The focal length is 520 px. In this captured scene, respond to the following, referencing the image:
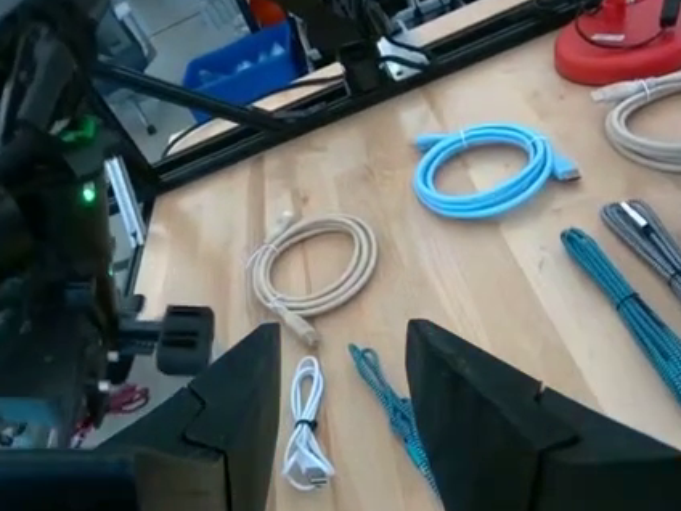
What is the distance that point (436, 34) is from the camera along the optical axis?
789 mm

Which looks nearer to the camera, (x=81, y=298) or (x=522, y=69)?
(x=81, y=298)

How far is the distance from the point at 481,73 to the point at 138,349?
1.831 feet

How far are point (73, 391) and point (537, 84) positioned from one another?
585 millimetres

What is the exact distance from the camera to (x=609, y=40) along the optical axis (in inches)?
22.65

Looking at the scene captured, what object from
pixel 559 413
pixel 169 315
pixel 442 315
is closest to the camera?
pixel 559 413

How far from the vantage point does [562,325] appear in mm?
403

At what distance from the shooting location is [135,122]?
10.824ft

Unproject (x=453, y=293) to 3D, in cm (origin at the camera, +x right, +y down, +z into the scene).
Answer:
(9.6, 3.3, 45.9)

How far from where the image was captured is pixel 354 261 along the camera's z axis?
51.1 cm

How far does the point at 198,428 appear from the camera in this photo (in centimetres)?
6.0

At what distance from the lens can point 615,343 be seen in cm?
38.0

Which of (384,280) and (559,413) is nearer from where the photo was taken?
(559,413)

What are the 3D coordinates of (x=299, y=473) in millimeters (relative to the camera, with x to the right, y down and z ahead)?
(-31, 160, 380)

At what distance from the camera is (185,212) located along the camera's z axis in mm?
714

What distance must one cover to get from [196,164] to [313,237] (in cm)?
29.0

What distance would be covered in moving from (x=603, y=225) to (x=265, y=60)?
208.7cm

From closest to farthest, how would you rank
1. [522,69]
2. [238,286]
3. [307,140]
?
[238,286] < [522,69] < [307,140]

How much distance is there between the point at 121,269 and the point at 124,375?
389mm

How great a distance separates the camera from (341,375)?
0.438 meters

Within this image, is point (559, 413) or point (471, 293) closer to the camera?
point (559, 413)

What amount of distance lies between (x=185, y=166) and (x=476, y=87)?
426mm

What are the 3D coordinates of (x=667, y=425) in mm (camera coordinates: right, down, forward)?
(197, 103, 334)
